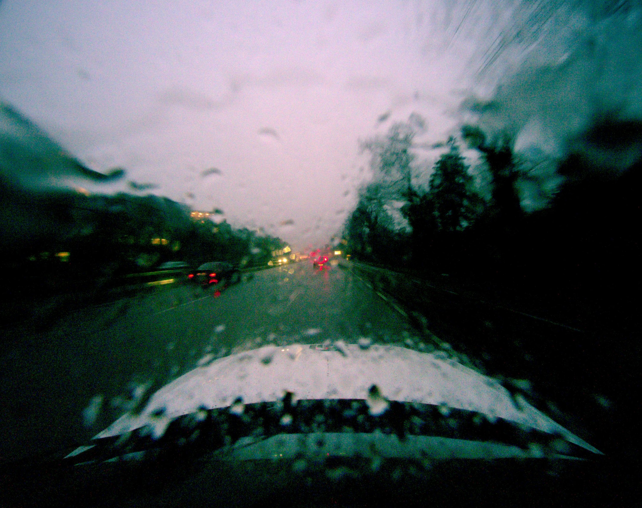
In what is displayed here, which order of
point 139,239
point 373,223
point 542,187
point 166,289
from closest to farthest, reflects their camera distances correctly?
1. point 166,289
2. point 542,187
3. point 139,239
4. point 373,223

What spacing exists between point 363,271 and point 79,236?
1317 inches

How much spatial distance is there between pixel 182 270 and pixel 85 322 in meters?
5.67

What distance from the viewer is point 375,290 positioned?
1025 cm

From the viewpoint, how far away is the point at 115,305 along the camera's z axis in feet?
29.0

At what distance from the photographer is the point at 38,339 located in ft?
16.2

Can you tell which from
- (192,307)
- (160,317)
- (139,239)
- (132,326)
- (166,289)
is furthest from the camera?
(139,239)

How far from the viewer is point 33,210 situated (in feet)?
82.0

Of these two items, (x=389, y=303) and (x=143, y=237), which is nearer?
(x=389, y=303)

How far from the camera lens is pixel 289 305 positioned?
729 centimetres

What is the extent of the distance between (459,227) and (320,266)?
2282cm

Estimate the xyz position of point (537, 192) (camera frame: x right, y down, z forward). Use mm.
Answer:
(11713, -3278, 13256)

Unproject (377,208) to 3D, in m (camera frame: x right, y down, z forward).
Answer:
(7.92, -6.57, 36.63)

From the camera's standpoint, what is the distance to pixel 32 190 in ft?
77.3

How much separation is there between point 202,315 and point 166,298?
14.6 ft

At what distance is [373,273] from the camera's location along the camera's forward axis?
17.9m

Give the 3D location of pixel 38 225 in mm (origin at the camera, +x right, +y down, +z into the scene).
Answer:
(-27727, -2549, 23229)

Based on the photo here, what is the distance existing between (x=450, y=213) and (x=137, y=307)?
38.1 metres

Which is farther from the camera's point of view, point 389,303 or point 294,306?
point 389,303

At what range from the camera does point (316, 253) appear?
2628 centimetres

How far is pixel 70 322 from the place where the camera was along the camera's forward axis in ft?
20.5

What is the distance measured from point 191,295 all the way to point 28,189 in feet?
86.5

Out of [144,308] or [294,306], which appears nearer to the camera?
[294,306]
